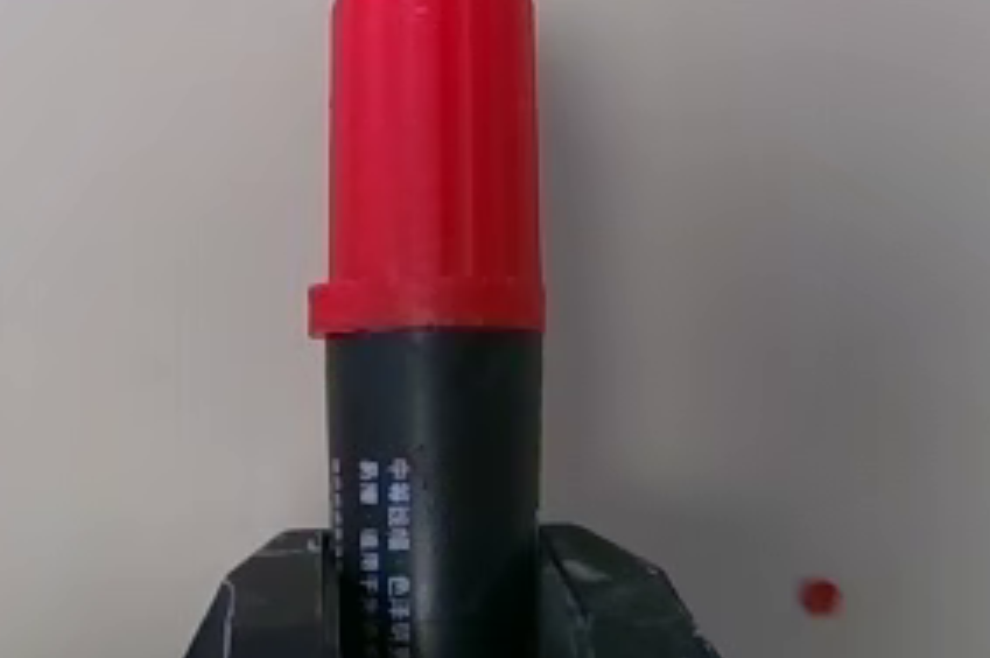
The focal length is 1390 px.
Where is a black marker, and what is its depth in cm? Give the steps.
Location: (428, 113)
Opposite edges: (334, 542), (533, 542)
Size in the image = 533 − 334 = 199 px
Physical size ≈ 1.6 cm
Distance = focal length × physical size ÷ size in the image = 1390 × 1.6 ÷ 199 = 11.2 cm
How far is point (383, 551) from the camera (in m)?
0.109
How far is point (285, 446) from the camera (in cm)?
14.2
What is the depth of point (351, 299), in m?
0.110
